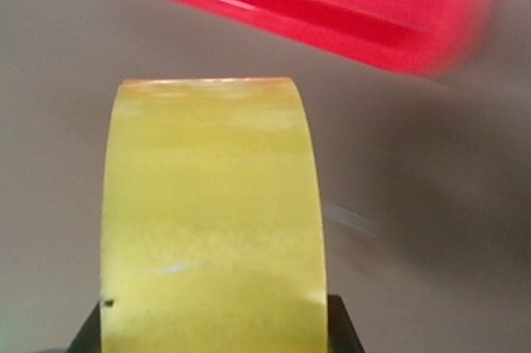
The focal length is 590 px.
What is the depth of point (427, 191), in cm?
36.9
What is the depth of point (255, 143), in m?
0.14
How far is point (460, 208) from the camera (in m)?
0.36
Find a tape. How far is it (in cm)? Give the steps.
Location: (213, 268)
Endpoints: (102, 276), (323, 271)
Span in pixels = √((323 - 102)² + (276 - 271)²) = 221 px
True span ≈ 4.8 cm
Distance from the camera = focal length · true span / span in pixels = 590 · 4.8 / 221 = 12.8 cm
